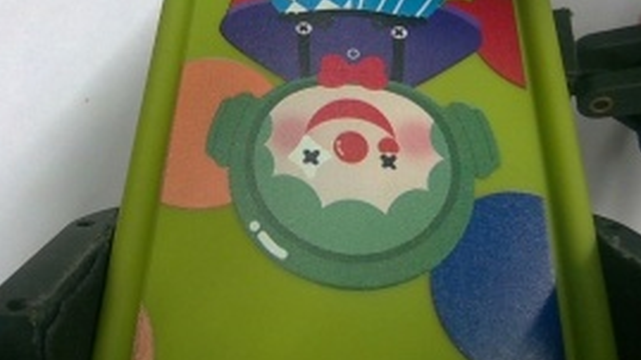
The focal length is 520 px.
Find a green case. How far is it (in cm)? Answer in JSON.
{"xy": [353, 315], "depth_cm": 7.1}
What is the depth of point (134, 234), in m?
0.075
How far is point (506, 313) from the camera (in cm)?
7.0
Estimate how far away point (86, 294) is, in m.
0.070
